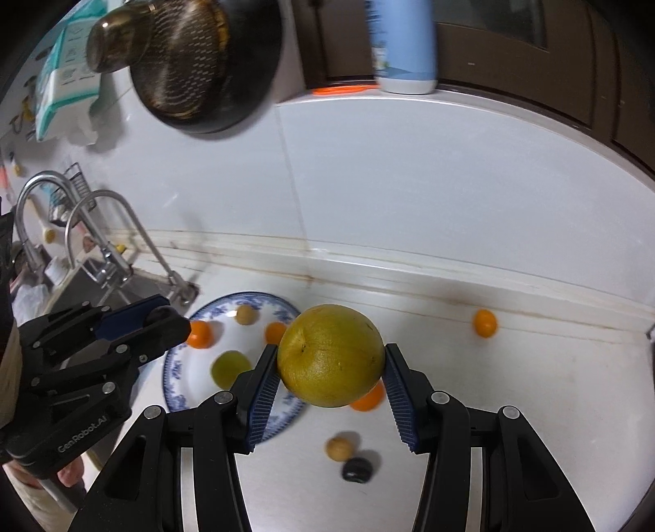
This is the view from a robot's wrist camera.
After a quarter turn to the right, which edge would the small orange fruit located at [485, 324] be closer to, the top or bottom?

Bottom.

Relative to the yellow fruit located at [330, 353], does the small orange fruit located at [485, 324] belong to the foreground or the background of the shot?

The background.

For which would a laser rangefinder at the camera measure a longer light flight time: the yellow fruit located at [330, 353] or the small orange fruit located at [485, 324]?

The small orange fruit.

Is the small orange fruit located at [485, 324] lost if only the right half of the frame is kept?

No.

